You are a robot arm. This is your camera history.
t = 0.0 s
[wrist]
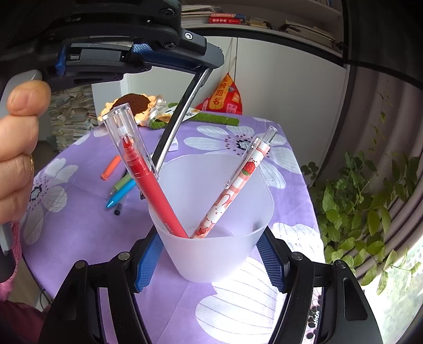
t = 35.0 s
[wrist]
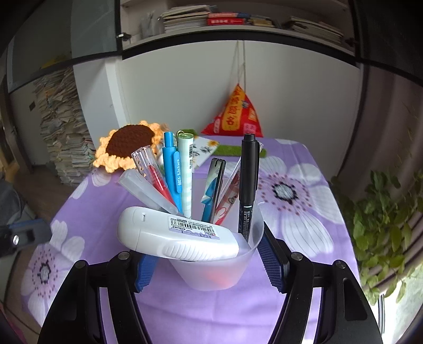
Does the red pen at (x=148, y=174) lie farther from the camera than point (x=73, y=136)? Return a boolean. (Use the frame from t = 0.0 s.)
False
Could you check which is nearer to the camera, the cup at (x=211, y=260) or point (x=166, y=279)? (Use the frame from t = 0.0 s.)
The cup at (x=211, y=260).
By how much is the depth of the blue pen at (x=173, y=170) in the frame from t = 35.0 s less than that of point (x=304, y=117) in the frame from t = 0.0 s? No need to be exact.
20 in.
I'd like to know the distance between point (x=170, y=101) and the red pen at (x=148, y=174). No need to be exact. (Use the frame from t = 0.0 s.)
29 in.
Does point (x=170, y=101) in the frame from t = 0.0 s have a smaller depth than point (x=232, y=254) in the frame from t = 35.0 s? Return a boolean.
False
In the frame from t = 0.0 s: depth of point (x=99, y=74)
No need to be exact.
3 in.
